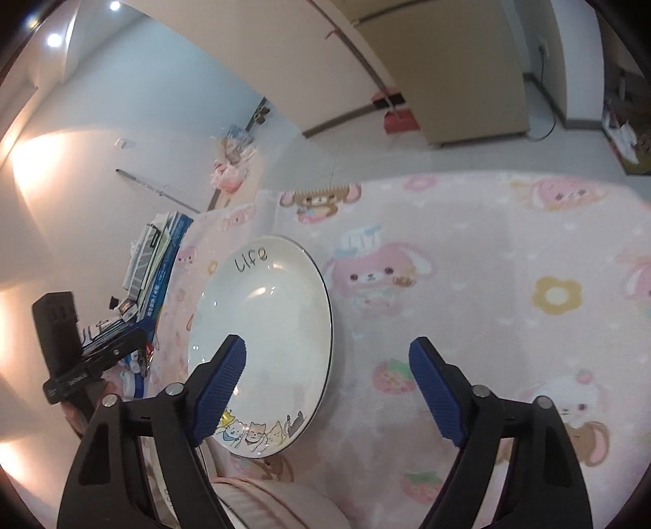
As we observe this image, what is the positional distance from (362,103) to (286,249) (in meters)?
1.49

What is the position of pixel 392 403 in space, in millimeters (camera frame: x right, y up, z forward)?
(44, -84, 141)

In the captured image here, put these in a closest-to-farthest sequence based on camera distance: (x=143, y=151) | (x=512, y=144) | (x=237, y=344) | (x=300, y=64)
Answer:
(x=237, y=344), (x=512, y=144), (x=300, y=64), (x=143, y=151)

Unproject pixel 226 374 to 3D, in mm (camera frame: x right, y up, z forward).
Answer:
(-39, -41, 90)

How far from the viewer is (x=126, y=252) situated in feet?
5.49

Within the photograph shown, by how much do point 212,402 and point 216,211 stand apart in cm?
39.7

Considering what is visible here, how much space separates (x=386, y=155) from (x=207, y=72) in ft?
8.71

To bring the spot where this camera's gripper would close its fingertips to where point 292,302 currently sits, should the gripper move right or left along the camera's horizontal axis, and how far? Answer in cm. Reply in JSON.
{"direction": "left", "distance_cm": 3.0}

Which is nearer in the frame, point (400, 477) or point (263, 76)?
point (400, 477)

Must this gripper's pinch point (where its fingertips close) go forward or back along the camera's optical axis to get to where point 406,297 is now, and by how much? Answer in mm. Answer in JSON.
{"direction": "forward", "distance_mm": 32}

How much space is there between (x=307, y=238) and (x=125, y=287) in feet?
1.75

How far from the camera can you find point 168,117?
72.51 inches

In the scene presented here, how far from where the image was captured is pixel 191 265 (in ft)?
1.33

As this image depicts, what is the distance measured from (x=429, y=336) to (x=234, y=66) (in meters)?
1.75

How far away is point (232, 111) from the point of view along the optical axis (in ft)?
8.01

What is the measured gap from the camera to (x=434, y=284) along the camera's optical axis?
15.2 cm

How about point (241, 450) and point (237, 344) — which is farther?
point (241, 450)

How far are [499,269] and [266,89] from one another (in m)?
1.74

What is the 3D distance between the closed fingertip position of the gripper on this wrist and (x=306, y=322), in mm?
78

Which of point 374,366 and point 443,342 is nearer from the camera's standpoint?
point 443,342

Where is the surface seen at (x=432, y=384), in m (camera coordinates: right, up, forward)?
(0.042, -0.044, 0.083)

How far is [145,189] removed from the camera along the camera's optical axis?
5.818 ft

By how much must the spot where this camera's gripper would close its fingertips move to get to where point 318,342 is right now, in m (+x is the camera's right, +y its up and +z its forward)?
(-0.006, -0.019, 0.062)

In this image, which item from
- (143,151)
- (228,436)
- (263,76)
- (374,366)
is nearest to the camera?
(374,366)

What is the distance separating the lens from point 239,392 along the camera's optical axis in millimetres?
222

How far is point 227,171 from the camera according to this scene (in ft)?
6.72

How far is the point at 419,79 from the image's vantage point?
26.45 inches
